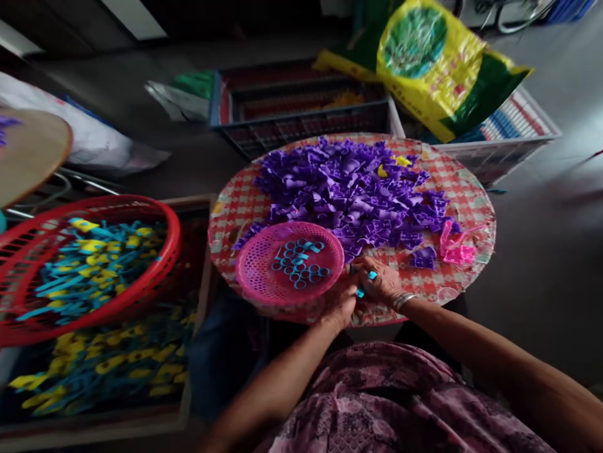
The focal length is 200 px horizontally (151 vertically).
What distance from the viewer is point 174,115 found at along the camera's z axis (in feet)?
5.367

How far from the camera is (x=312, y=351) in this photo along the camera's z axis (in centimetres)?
31.7

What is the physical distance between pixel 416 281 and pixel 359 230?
0.205 meters

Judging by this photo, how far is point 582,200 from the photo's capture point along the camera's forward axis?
0.847 metres

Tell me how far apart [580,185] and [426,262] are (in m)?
1.507

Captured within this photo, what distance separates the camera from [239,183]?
2.288ft

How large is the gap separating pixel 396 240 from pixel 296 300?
279mm

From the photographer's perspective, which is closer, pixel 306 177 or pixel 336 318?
pixel 336 318

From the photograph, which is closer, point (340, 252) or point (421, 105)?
point (340, 252)

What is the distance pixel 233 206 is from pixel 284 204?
0.540 ft

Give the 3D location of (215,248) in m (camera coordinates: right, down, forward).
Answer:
(-0.215, 0.079, 0.616)

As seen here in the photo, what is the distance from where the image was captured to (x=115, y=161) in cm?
141.1

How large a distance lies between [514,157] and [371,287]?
104.1 cm

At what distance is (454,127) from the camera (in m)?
0.838

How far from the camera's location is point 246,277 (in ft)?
1.562

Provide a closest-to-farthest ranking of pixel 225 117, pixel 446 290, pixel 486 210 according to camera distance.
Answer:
pixel 446 290 < pixel 486 210 < pixel 225 117

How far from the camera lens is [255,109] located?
147.0cm

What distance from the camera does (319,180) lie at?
1.785 ft

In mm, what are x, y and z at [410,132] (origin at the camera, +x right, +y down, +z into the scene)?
(625, -725, 1061)

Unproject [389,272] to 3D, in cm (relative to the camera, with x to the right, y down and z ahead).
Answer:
(17.8, 12.6, 38.1)

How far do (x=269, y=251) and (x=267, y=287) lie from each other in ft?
0.376

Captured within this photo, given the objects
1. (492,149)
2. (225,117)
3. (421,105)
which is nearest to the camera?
(492,149)
